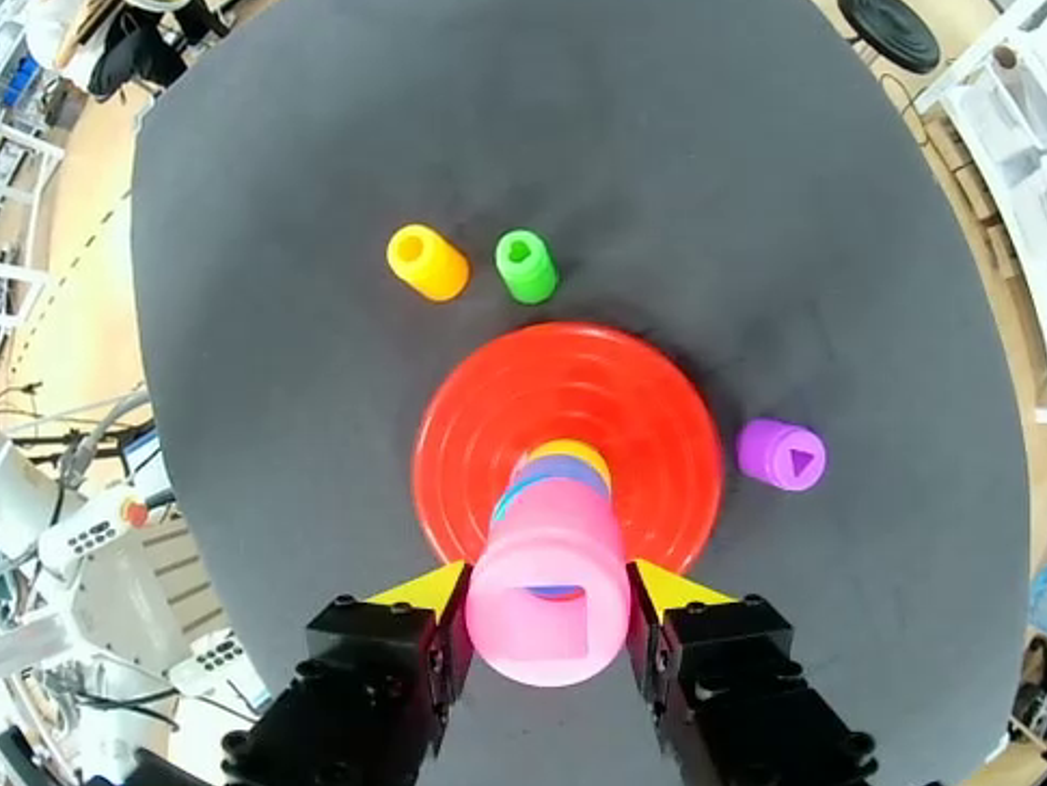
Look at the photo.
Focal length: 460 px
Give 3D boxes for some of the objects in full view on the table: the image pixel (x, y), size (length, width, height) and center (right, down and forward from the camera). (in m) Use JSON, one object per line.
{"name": "purple plastic cup", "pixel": [778, 454], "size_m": [0.036, 0.033, 0.051], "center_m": [0.133, 0.032, 0.215]}
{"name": "green plastic cup", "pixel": [523, 260], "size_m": [0.027, 0.026, 0.053], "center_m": [0.003, -0.063, 0.234]}

